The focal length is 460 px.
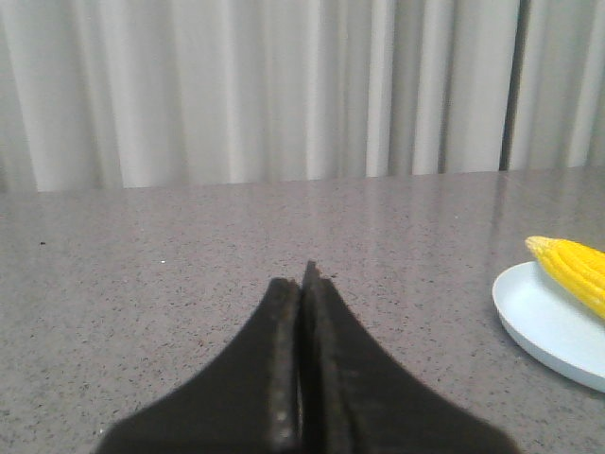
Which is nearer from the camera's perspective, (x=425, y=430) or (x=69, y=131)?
(x=425, y=430)

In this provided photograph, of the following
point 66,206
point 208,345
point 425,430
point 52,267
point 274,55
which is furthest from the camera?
point 274,55

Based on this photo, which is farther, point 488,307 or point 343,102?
point 343,102

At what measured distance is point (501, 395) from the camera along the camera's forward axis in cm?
31.6

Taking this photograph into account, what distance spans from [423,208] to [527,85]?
0.328m

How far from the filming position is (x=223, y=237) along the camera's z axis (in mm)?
566

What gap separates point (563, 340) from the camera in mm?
367

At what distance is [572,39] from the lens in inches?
30.34

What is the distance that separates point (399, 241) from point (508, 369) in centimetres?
22.1

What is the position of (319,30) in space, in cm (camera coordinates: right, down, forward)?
(2.4, -26.3, 69.8)

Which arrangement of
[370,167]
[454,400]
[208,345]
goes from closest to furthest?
[454,400], [208,345], [370,167]

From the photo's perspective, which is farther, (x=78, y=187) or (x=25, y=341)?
(x=78, y=187)

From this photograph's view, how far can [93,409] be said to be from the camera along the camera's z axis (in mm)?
312

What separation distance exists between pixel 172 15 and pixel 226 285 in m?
0.442

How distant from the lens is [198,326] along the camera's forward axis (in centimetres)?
39.5

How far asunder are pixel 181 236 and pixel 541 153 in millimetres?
656

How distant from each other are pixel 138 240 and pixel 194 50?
31.2 cm

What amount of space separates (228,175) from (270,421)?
729 millimetres

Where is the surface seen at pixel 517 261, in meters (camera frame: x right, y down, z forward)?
(0.226, 0.059, 0.493)

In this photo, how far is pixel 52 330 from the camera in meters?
0.394

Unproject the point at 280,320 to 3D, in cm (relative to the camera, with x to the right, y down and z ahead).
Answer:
(-0.5, 2.3, 9.5)

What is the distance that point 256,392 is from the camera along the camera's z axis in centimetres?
6.8

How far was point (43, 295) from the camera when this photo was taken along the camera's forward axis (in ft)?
1.473
